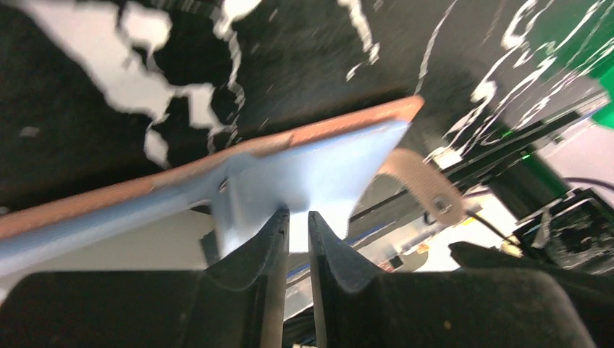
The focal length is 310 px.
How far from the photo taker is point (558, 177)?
317 mm

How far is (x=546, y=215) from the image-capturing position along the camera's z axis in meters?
0.307

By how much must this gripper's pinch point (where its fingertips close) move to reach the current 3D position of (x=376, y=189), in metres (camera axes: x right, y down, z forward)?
(0.054, -0.009, 0.065)

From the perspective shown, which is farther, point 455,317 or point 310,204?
point 310,204

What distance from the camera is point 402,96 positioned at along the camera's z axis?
12.2 centimetres

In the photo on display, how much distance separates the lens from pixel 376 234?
1.157ft

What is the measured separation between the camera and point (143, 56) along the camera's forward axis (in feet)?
0.193

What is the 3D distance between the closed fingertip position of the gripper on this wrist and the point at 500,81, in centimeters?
12.5

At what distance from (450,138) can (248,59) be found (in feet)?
0.547

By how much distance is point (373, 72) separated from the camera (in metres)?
0.099

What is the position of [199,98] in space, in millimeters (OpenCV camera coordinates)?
(-24, -18, 74)

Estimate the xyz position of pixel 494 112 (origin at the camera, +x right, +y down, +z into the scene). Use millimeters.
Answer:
(124, -41, 199)

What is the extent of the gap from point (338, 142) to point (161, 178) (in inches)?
2.36

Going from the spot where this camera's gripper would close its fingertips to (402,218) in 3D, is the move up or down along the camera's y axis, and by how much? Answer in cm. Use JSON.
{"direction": "down", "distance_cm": 3.0}

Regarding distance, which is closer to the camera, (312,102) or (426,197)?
(312,102)

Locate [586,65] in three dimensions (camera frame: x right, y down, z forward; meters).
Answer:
(0.199, -0.078, 0.216)

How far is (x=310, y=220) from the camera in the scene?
0.128 meters

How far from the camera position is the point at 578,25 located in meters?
0.150

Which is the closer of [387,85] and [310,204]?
[387,85]

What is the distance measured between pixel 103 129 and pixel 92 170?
0.014 m

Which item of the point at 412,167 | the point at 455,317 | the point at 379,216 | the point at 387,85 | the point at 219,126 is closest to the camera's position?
the point at 455,317

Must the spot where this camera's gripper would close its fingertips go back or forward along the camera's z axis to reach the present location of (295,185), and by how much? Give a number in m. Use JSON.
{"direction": "back", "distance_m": 0.026}

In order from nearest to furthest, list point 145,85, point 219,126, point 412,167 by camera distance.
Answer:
point 145,85 < point 219,126 < point 412,167

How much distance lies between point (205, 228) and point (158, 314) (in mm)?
99

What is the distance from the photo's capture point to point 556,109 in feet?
0.944

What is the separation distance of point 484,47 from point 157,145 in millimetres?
124

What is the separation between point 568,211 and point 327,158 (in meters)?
0.304
